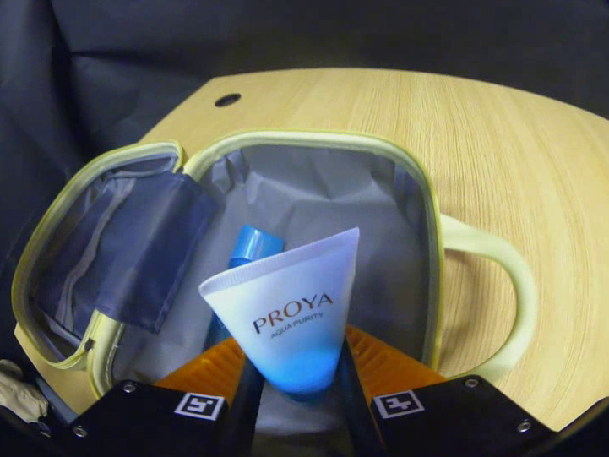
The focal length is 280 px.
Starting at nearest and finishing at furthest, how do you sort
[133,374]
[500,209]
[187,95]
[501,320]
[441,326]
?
1. [441,326]
2. [133,374]
3. [501,320]
4. [500,209]
5. [187,95]

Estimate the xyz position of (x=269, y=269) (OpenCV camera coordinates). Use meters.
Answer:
(-0.011, 0.014, 0.083)

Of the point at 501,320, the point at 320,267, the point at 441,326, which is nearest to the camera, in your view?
the point at 320,267

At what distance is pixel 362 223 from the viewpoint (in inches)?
9.49

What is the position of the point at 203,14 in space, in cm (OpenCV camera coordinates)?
(-18.8, -45.2, 32.7)

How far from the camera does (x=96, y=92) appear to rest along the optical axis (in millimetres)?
514

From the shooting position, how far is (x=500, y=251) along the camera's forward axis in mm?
150

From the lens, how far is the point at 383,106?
0.345m

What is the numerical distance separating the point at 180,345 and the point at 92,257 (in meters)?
0.152

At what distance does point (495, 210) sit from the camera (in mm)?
225

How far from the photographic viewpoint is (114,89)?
52.1cm

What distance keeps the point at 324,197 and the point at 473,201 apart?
0.155m

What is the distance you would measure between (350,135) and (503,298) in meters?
0.209

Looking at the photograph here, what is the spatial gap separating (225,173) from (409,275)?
20.5 centimetres

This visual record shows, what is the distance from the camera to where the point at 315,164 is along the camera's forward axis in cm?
24.5

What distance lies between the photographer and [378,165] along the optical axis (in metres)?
0.219

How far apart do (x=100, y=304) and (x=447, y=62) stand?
0.575 metres

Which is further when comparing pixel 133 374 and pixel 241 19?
pixel 241 19

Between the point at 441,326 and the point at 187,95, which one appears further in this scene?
the point at 187,95

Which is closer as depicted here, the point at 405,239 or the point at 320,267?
the point at 320,267

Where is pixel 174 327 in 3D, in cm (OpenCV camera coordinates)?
(-10.4, 9.3, 19.0)

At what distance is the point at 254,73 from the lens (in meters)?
0.492

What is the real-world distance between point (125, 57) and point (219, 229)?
25.51 inches
